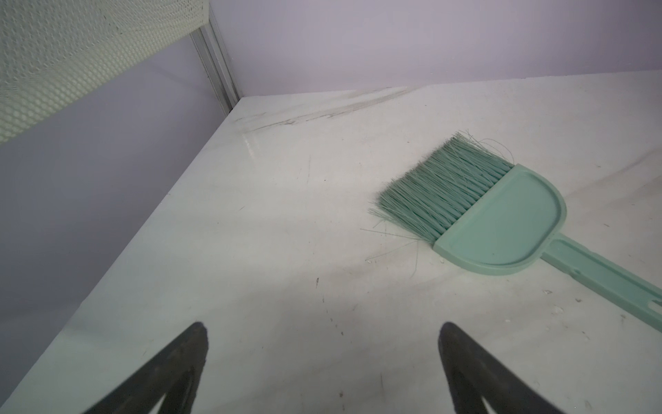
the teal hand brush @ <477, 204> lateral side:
right
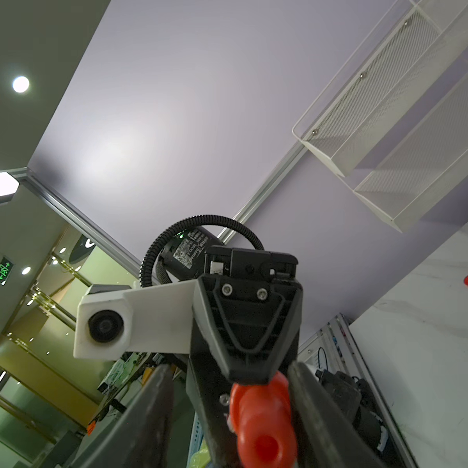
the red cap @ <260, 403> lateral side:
right
